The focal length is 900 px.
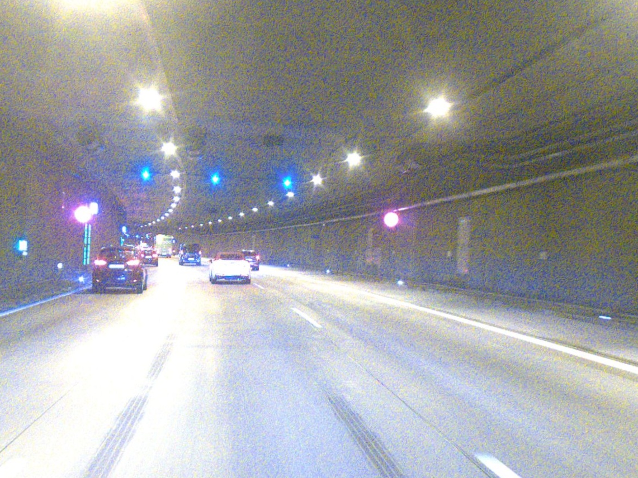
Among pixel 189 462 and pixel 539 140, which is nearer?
pixel 189 462

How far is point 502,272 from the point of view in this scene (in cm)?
3039

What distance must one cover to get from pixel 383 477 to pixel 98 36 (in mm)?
12190

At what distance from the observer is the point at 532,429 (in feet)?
26.2

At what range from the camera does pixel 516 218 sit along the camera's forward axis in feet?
95.9

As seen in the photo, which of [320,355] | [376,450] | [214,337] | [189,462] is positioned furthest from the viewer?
[214,337]

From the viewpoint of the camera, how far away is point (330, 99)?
21753 millimetres

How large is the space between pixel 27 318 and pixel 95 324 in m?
2.44

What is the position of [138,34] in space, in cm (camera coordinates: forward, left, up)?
(1604, 322, 348)

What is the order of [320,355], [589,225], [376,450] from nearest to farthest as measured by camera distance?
[376,450] < [320,355] < [589,225]

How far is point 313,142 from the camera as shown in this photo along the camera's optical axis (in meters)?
36.1

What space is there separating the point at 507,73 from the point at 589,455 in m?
12.1

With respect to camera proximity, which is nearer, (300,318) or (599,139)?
(300,318)

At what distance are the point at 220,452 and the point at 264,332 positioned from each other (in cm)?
1016

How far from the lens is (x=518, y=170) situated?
2803 centimetres

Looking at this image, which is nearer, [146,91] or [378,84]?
[378,84]

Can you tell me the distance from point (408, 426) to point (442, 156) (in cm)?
3099

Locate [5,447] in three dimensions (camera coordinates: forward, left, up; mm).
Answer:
(6810, 2407, -1526)

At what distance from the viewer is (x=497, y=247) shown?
1219 inches

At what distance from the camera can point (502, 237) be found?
30.5 m

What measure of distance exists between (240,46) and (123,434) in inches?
412

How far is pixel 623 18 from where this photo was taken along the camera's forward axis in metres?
13.1

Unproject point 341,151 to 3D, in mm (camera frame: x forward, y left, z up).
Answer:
(37200, -938, 3413)
